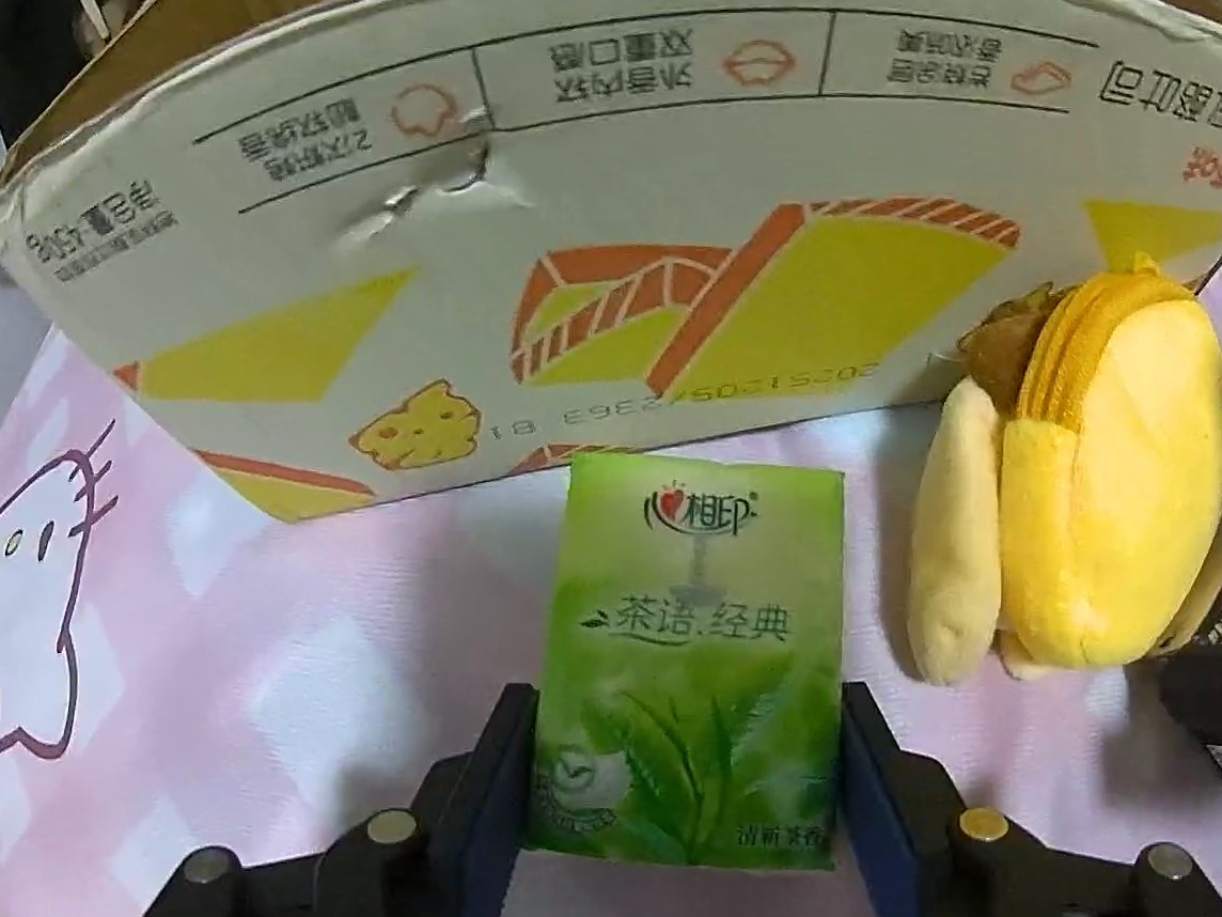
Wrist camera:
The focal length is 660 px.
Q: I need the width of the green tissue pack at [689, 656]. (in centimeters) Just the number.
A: 5.0
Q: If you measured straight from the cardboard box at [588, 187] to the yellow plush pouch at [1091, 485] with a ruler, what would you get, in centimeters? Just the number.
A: 8.6
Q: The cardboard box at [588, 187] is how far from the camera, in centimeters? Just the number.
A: 7.7
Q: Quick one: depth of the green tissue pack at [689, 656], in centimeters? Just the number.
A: 10.7
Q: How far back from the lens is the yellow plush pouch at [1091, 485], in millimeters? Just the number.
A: 90
